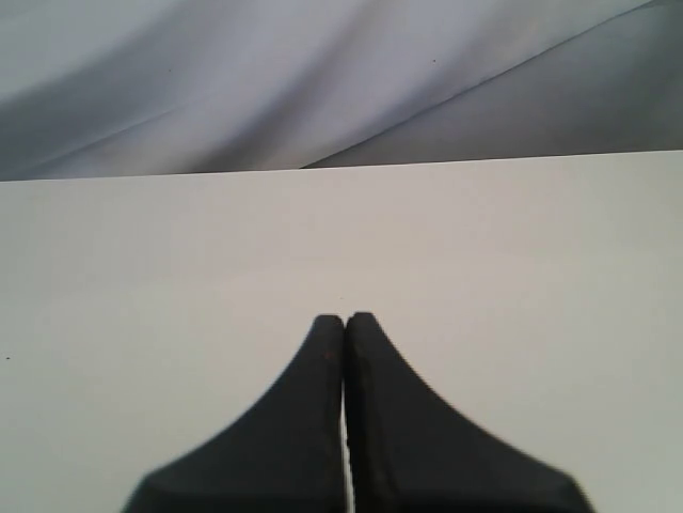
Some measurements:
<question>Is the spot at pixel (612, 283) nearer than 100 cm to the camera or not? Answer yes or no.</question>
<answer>yes</answer>
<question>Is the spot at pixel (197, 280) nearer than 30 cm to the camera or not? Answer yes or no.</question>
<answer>no</answer>
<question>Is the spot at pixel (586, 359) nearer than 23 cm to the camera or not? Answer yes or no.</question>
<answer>no</answer>
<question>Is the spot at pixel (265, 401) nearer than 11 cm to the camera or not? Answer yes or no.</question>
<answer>yes</answer>
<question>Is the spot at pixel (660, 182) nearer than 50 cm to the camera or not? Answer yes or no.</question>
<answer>no</answer>
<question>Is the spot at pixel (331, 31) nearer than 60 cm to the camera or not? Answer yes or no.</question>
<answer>no</answer>
